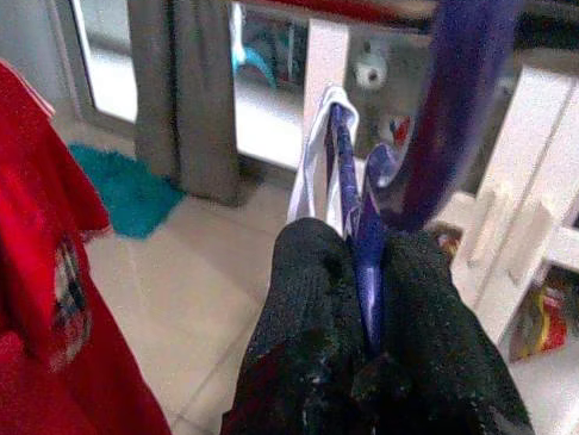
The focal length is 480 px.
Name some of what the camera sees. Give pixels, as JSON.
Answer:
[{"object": "blue wire hanger", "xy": [466, 68]}]

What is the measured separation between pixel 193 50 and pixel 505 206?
80.0cm

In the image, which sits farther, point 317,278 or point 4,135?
point 4,135

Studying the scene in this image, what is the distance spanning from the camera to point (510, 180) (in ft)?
2.171

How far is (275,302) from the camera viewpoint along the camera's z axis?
7.1 cm

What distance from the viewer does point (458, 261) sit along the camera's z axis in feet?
2.497

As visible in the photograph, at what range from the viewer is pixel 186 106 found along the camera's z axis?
1.237 m

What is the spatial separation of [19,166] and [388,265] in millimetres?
314

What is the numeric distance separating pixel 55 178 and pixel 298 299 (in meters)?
0.351

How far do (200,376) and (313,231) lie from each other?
1022mm

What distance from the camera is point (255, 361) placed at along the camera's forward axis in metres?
0.064

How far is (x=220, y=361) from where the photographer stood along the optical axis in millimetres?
1064

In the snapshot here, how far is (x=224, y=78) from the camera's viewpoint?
1.208m

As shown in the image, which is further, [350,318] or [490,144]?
[490,144]

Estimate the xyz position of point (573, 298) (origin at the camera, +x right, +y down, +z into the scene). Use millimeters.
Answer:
(534, 152, 866)

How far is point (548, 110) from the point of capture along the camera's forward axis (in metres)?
0.587

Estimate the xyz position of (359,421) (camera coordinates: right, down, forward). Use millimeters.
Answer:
(9, 27, 63)

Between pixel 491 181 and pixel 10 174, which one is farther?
pixel 491 181
